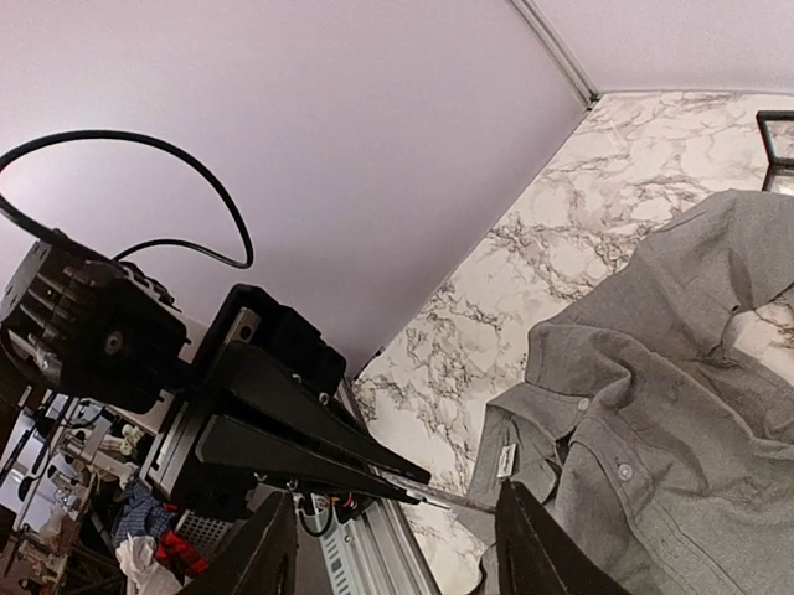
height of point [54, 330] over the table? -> around 36.6 cm
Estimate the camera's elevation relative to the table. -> around 35.0 cm
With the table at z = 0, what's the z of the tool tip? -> around 27.9 cm
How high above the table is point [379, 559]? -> around 0.0 cm
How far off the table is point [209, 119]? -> around 44.0 cm
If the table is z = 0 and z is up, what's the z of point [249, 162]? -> around 34.6 cm
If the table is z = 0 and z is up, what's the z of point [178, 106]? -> around 49.1 cm
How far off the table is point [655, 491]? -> around 2.7 cm
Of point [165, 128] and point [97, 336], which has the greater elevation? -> point [165, 128]
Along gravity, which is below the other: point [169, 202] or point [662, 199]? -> point [662, 199]
